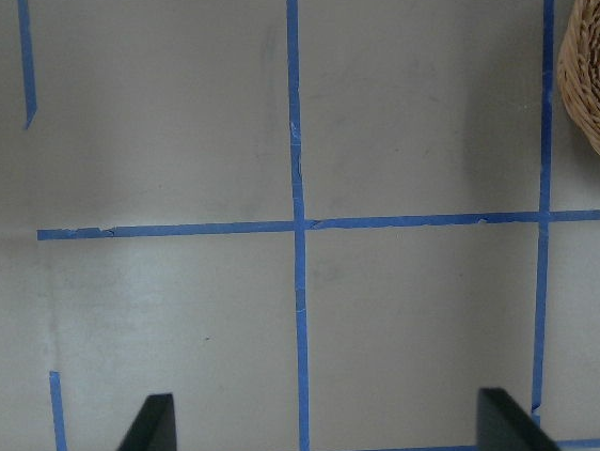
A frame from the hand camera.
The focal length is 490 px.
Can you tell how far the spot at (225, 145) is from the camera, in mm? 459 millimetres.
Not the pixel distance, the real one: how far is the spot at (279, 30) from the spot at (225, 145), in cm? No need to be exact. 12 centimetres.
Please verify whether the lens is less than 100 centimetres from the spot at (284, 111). Yes.
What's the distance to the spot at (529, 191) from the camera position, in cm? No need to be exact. 48 centimetres.
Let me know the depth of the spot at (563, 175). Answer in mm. 476 millimetres.
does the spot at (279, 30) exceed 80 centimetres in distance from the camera No.
